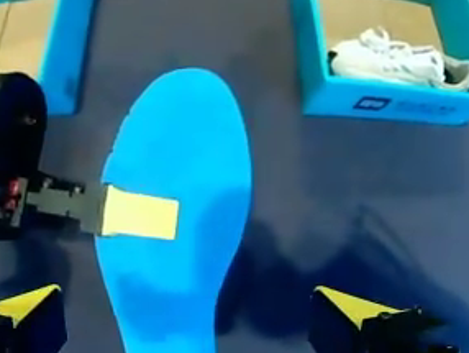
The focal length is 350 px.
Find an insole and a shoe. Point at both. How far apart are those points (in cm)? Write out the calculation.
Insole: at (182, 145), depth ~ 20.3 cm
Shoe: at (374, 58), depth ~ 50.3 cm
Offset across the image ~ 36.0 cm
Depth offset = 50.3 - 20.3 = 30.0 cm
Total distance = sqrt(offset across the image**2 + depth offset**2) = sqrt(36.0**2 + 30.0**2) = 46.9 cm
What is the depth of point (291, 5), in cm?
61.6
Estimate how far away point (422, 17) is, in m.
0.596
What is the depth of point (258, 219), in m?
0.546
